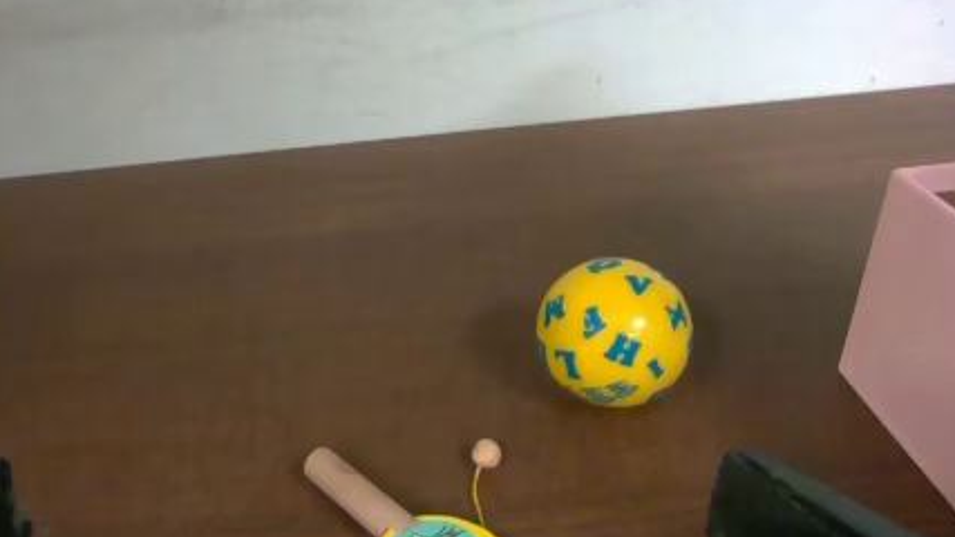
[request] Where along the depth axis is the yellow ball @ (611, 325), counting from the camera (cm)? Leave out the unit.
[reply] 31.4
[request] If you want to line up with the yellow ball @ (611, 325), is it a left or a right move?
[reply] right
